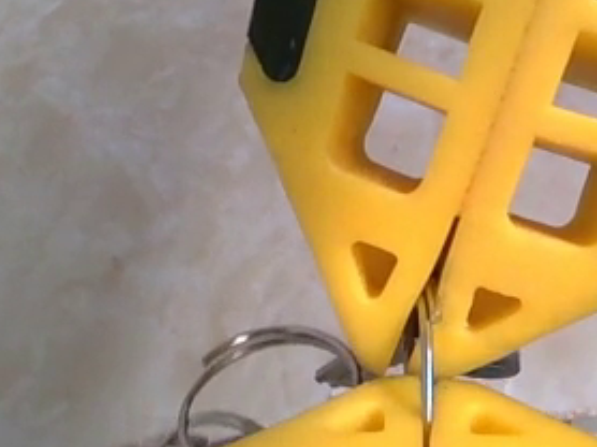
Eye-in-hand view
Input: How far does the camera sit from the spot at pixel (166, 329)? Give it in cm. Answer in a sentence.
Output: Measured from the camera, the spot at pixel (166, 329) is 48.6 cm away.
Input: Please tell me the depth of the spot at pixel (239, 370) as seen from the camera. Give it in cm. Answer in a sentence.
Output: The camera is separated from the spot at pixel (239, 370) by 46.5 cm.
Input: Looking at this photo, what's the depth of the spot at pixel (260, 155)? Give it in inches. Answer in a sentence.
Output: The estimated depth of the spot at pixel (260, 155) from the camera is 21.1 in.
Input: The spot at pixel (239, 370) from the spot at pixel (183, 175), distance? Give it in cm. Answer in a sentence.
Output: The spot at pixel (239, 370) and the spot at pixel (183, 175) sit about 13.5 cm from each other.
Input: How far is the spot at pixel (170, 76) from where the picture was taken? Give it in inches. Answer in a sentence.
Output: The depth of the spot at pixel (170, 76) is 23.0 in.
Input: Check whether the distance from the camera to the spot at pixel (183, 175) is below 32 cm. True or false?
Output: false
